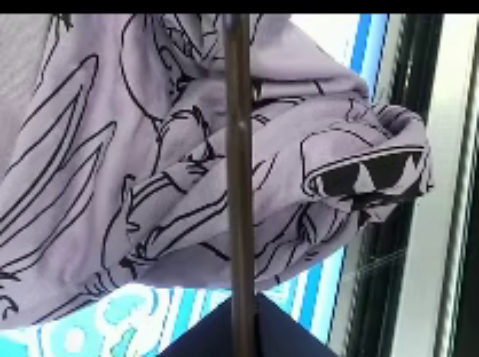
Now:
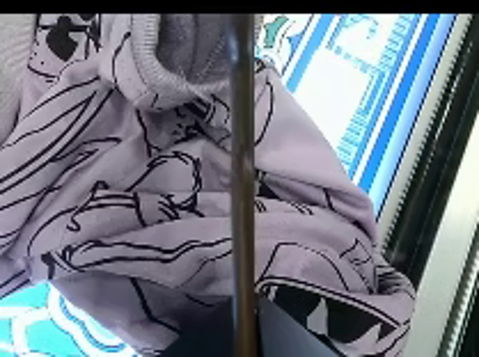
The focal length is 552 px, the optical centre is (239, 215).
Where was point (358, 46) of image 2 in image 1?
out of view
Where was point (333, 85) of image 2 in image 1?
out of view
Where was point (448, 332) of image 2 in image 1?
[468, 96]
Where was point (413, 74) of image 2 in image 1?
out of view
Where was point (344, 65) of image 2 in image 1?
out of view
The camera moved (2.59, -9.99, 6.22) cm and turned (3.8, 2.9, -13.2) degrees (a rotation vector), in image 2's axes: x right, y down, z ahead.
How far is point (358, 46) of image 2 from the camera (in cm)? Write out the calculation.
In image 1: out of view, so can't triangulate
Depth ~ 41.3 cm
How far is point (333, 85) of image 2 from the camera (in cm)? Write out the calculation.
In image 1: out of view, so can't triangulate
Depth ~ 39.8 cm
